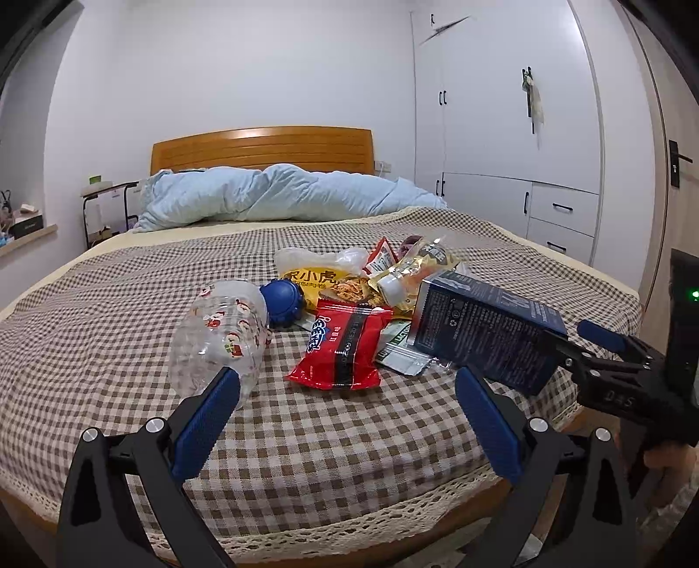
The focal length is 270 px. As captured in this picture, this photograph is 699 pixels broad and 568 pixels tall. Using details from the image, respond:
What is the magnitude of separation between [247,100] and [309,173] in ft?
4.571

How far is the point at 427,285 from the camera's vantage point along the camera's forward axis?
20.7 centimetres

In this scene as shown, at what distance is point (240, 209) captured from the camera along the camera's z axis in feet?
3.514

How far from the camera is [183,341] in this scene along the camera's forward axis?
0.534 feet

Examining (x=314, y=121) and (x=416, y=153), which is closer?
(x=314, y=121)

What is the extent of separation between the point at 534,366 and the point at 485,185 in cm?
172.5

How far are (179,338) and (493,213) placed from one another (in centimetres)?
178.3

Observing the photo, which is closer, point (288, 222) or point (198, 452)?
point (198, 452)

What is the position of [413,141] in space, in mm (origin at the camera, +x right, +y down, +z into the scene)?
(621, -1430, 2178)

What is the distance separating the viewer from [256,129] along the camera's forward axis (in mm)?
1729

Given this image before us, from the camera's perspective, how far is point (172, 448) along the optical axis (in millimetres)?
61

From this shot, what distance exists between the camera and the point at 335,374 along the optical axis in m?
0.197

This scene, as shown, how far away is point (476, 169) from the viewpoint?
155.2cm

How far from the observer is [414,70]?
187.5 cm

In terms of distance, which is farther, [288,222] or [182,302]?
[288,222]

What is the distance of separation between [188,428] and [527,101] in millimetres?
1801

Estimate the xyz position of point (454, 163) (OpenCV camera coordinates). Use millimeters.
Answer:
(809, -992, 1753)
